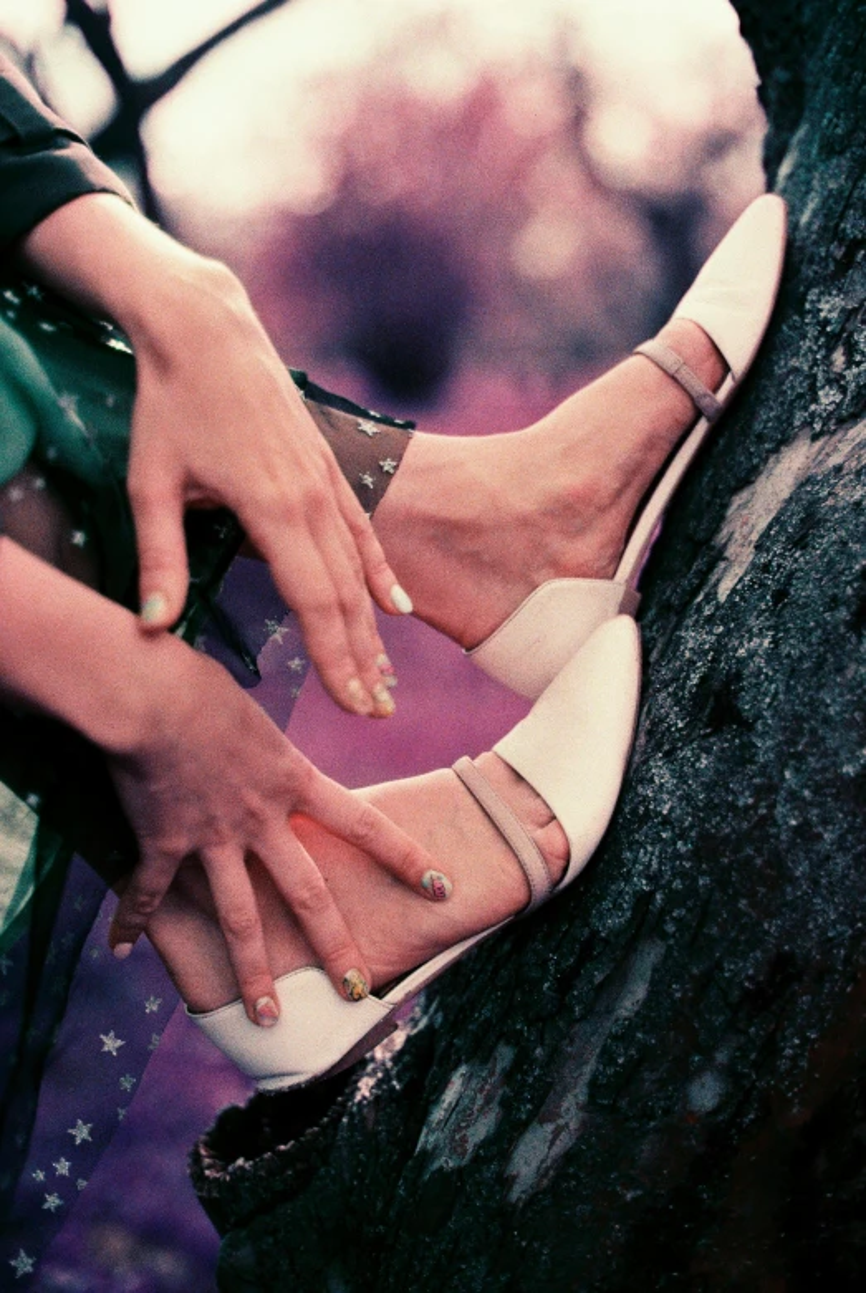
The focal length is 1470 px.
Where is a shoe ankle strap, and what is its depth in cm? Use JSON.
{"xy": [509, 831], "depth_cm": 58.3}
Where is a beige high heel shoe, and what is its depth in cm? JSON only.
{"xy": [739, 343], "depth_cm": 62.6}
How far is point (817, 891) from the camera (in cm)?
47.8
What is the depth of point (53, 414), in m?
0.51
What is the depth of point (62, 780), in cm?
52.9
